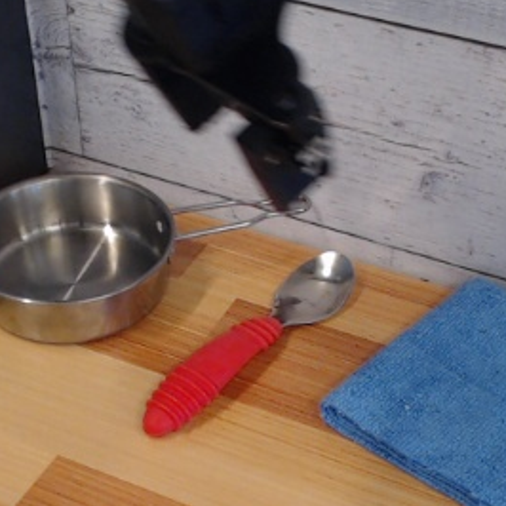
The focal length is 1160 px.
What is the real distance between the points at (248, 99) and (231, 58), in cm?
1.8
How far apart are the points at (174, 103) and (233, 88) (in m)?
0.073
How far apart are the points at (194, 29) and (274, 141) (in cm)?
4.3
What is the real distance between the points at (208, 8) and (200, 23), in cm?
0.5
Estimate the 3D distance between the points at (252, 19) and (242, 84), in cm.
2.4
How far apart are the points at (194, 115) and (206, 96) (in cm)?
0.8
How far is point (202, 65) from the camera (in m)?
0.369
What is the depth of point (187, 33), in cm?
35.6
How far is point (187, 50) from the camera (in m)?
0.361
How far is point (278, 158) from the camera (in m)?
0.382
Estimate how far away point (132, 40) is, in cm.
40.5
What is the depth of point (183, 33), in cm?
35.5
